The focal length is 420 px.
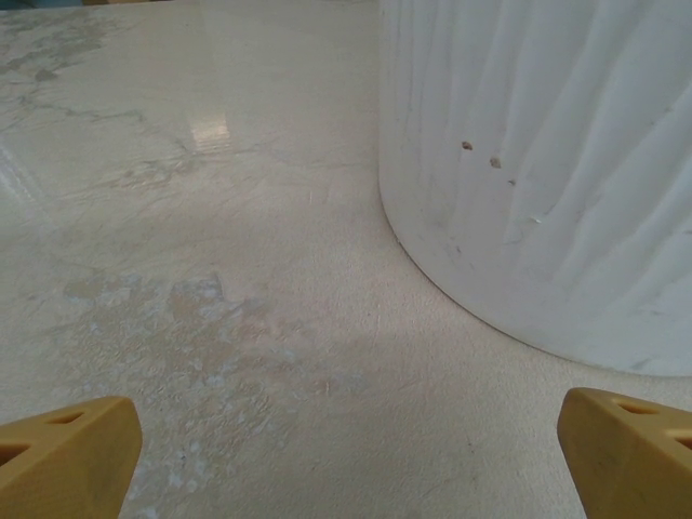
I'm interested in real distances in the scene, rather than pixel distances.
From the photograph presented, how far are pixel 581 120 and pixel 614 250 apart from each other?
4.6cm

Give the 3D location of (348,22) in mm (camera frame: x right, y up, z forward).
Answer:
(6, 207, 370)

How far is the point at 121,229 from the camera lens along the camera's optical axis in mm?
217

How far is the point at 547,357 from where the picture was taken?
172mm

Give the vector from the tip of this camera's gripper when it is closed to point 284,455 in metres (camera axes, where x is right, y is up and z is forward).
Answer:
(-0.021, -0.037, 0.055)

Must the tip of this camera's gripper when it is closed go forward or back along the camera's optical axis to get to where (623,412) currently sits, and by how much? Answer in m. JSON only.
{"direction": "back", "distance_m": 0.019}

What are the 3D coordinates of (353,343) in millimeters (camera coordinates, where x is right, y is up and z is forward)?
(5, -36, 177)

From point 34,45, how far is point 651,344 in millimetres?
464

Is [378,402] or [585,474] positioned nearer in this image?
[585,474]

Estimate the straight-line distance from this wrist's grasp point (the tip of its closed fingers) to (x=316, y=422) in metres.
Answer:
0.069

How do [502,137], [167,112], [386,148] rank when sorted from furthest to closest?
[167,112] → [386,148] → [502,137]

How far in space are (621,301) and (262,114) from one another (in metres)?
0.233

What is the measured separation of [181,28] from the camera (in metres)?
0.365

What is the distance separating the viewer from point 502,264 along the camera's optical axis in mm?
160

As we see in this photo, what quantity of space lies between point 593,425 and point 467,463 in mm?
79

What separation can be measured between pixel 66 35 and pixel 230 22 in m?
0.140

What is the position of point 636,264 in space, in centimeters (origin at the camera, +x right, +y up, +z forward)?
(9.2, -0.2, 13.0)

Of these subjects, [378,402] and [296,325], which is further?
[296,325]

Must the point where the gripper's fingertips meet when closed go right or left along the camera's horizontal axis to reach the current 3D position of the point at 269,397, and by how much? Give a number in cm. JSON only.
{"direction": "left", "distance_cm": 2.9}

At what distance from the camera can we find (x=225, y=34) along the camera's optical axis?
1.172 feet

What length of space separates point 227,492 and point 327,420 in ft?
0.135

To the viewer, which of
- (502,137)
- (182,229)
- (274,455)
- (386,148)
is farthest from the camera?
(182,229)

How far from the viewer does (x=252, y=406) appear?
0.160 metres

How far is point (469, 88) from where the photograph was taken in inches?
4.95

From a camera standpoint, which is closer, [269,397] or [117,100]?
[269,397]

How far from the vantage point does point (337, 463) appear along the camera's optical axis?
5.81 inches

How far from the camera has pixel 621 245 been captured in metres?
0.127
